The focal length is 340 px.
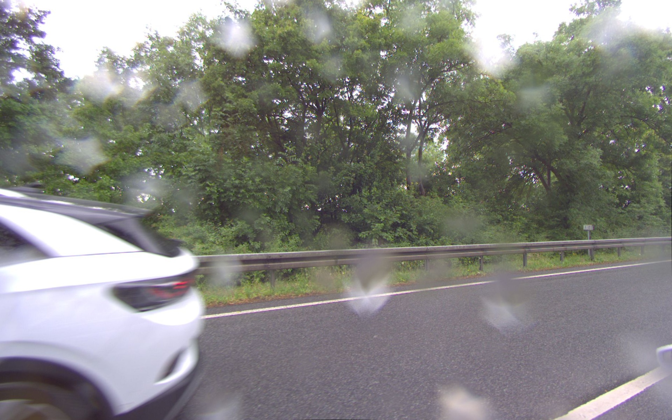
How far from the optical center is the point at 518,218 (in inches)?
617

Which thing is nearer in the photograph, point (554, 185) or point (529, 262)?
point (529, 262)

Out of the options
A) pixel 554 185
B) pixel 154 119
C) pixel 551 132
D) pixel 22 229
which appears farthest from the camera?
pixel 554 185

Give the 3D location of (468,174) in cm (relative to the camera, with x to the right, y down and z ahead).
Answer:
(573, -160, 1525)

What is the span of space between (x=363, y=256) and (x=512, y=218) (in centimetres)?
981

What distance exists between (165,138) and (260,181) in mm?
3480

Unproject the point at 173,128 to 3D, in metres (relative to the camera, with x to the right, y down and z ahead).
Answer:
(-6.09, -2.97, 12.71)

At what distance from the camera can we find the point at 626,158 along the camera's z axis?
18985mm

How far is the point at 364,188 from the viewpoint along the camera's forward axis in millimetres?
11936

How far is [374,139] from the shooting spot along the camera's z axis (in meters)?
12.6

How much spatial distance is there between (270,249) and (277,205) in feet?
22.7

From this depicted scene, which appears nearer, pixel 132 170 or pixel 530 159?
pixel 132 170

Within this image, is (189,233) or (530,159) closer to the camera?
(189,233)

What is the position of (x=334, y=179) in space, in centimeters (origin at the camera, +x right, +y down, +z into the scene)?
(-11, -95, 1045)

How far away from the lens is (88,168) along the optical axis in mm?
8903

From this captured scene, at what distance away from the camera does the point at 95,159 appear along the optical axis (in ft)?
28.1

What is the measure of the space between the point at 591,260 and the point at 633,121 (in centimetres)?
1093

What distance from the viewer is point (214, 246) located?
2085 mm

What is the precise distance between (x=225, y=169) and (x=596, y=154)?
57.2 feet

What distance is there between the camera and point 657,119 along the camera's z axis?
16.4m

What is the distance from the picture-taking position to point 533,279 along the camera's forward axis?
805 cm

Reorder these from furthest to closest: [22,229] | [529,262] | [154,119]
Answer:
[154,119] > [529,262] > [22,229]

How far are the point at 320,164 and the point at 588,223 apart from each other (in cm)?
1154
